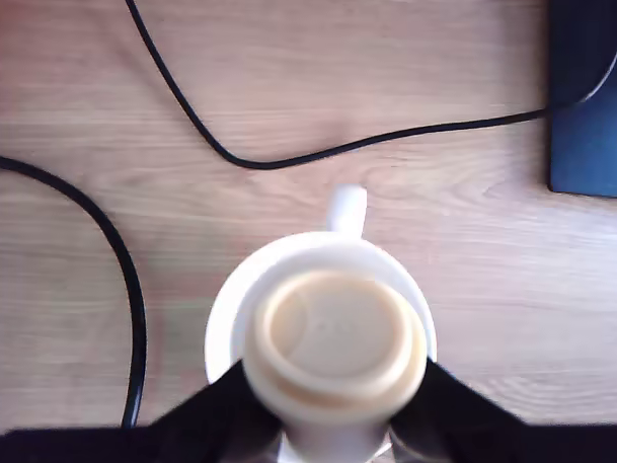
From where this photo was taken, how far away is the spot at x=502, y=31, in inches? The camera is 11.4 inches from the spot at x=502, y=31.
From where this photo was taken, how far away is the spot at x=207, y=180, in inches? The camera is 10.2 inches from the spot at x=207, y=180.
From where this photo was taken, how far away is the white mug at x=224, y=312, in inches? The camera is 6.6 inches from the white mug at x=224, y=312.
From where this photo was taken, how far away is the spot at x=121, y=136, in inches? The camera is 10.3 inches from the spot at x=121, y=136.
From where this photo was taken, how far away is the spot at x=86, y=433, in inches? The camera is 2.3 inches from the spot at x=86, y=433.
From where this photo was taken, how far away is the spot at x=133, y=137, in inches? The camera is 10.4 inches from the spot at x=133, y=137.
